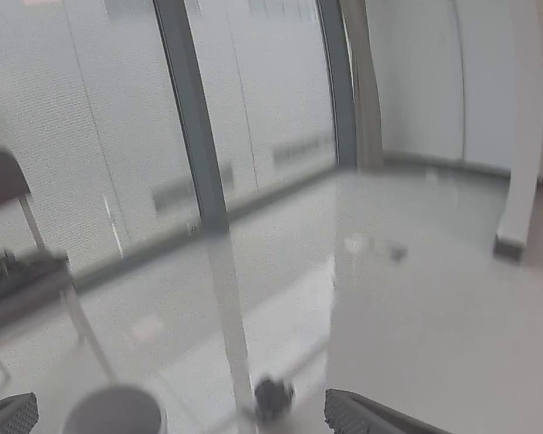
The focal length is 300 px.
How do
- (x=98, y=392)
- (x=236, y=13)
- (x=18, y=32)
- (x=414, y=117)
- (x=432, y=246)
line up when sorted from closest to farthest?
(x=98, y=392)
(x=18, y=32)
(x=432, y=246)
(x=236, y=13)
(x=414, y=117)

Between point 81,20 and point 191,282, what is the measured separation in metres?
1.346

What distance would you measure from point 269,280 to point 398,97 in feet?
6.726

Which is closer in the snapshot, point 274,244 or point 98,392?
point 98,392

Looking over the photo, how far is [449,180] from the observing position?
232.8 cm

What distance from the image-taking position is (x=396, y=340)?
94.7 centimetres

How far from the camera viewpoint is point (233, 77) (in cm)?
178.3

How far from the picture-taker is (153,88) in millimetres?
1438

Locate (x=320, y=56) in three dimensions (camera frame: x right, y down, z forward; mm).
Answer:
(449, -1284, 2405)

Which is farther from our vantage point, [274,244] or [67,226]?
[274,244]

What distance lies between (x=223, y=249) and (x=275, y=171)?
82.8 centimetres

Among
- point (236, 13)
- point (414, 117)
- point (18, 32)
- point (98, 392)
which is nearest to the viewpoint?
point (98, 392)

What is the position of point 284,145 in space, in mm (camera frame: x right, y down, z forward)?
(103, -509, 2226)

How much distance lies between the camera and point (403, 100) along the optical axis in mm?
2494

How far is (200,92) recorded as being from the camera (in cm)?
147.6

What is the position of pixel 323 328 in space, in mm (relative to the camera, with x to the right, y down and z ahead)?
(190, 370, 1020)

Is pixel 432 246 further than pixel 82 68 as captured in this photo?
Yes

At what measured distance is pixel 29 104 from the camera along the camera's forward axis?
0.997 m

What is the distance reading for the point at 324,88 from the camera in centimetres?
248.4

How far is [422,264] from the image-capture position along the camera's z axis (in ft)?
4.382

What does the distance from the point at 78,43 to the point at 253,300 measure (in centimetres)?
139.5

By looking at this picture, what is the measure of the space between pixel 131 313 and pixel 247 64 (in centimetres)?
161.0

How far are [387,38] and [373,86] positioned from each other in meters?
0.424
